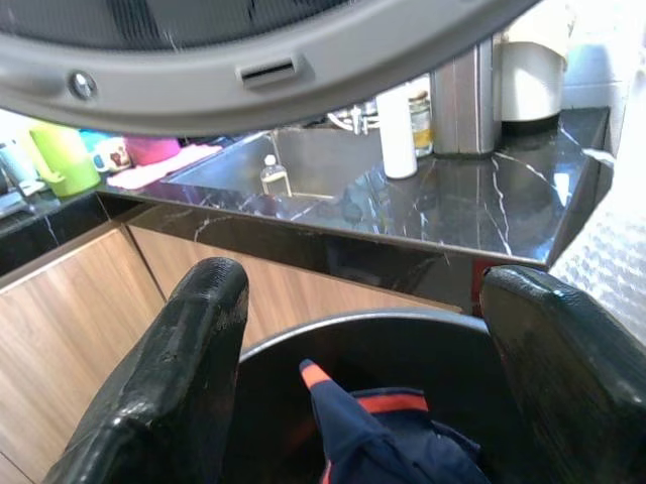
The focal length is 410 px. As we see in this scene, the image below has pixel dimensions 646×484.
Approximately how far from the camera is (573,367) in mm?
67

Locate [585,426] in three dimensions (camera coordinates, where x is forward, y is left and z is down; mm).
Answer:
(65, -40, 29)

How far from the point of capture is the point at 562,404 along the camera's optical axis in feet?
0.23

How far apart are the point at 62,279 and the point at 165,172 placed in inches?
15.44

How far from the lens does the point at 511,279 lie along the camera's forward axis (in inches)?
3.56

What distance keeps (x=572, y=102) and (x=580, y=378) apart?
886 mm

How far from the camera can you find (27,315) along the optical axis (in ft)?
3.29

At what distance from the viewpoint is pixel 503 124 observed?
73.9 centimetres

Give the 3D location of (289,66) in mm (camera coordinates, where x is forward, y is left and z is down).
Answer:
(168, 19, -72)

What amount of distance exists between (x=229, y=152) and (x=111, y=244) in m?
0.42

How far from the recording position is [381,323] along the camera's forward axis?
325 mm

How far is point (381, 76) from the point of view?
171mm

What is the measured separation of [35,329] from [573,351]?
1.26m

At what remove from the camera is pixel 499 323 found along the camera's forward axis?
0.312ft

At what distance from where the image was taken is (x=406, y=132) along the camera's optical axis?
26.27 inches

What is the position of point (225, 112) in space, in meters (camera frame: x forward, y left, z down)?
(0.178, 0.048, -0.057)

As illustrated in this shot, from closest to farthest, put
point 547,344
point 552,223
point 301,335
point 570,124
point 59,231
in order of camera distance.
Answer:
1. point 547,344
2. point 301,335
3. point 552,223
4. point 570,124
5. point 59,231

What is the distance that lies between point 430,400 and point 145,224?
0.86m

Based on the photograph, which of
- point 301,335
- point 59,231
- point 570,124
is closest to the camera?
point 301,335

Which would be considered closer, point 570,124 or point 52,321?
point 570,124

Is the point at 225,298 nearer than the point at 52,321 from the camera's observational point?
Yes

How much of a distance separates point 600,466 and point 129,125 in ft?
0.65

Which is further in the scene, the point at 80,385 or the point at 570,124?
the point at 80,385
